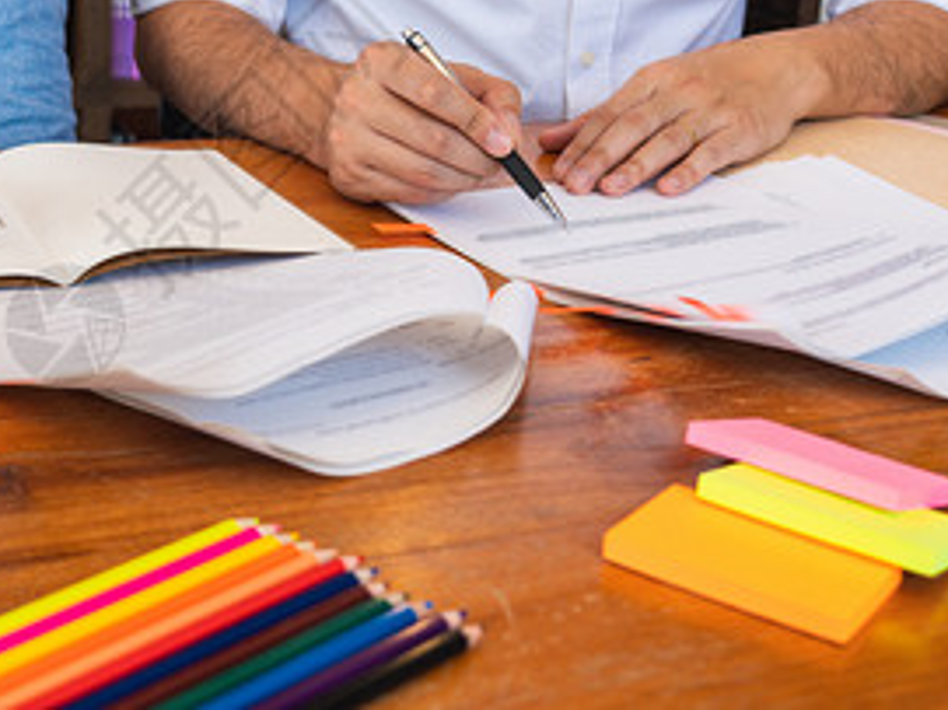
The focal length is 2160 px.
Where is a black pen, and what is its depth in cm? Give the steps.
Position in the image: (505, 162)
Edges: (407, 29), (564, 225)
Size in pixels = √((564 − 407)² + (225 − 29)²) = 251 px
Real size ≈ 12.3 cm
Depth = focal length × real size ÷ size in pixels = 2160 × 12.3 ÷ 251 = 105.8 cm
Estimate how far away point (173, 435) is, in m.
0.811
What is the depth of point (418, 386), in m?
0.842
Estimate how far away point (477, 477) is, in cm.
78.8
